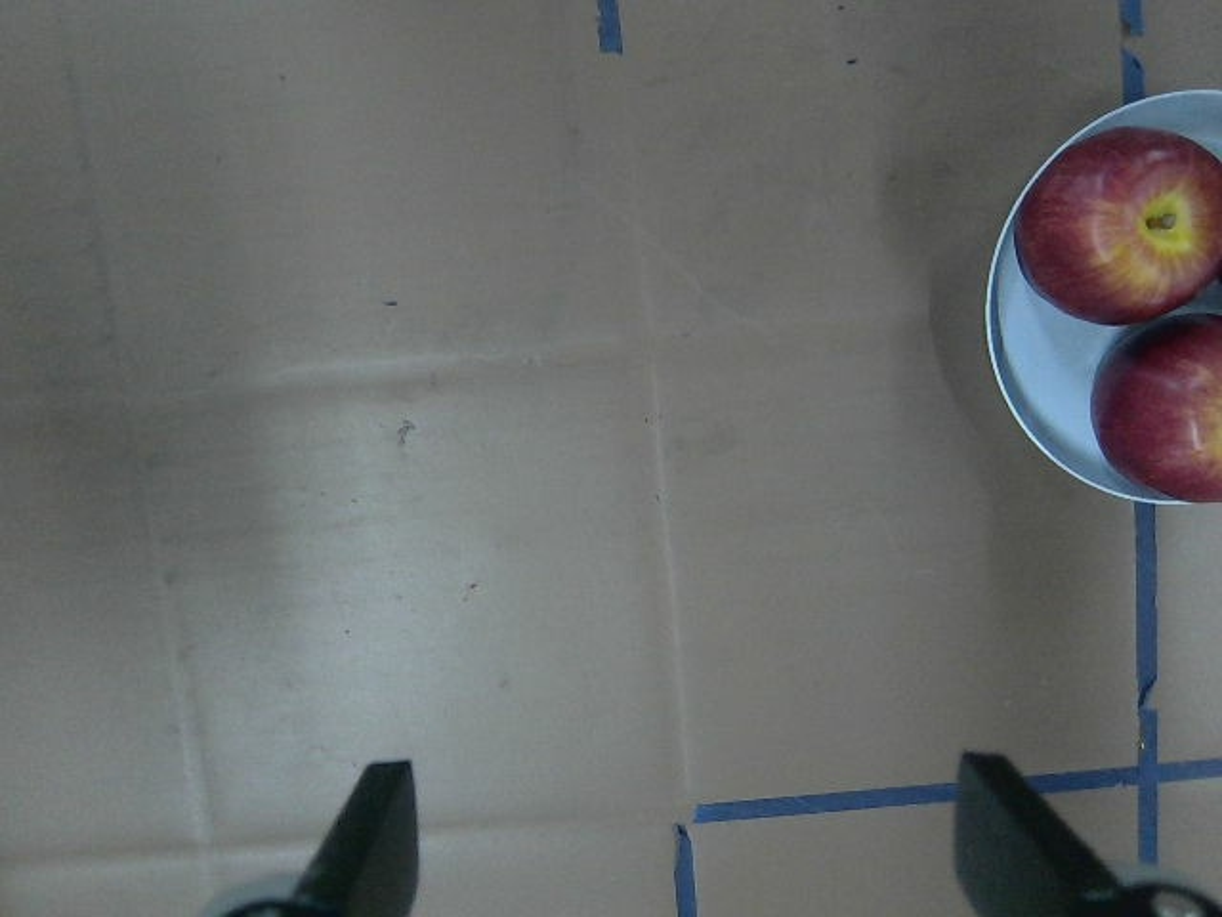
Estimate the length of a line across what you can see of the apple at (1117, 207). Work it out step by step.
Actual size ≈ 7.6 cm
Edge pixels: (1117, 128), (1117, 323)
Size in pixels = 323 - 128 = 195 px
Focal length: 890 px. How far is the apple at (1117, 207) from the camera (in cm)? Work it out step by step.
Depth = focal length · actual size / size in pixels = 890 · 7.6 / 195 = 34.7 cm
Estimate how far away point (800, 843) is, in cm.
45.2
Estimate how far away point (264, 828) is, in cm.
45.4
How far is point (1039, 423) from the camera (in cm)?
41.0
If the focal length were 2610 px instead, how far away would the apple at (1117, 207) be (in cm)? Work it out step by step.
Depth = focal length · actual size / size in pixels = 2610 · 7.6 / 195 = 101.7 cm
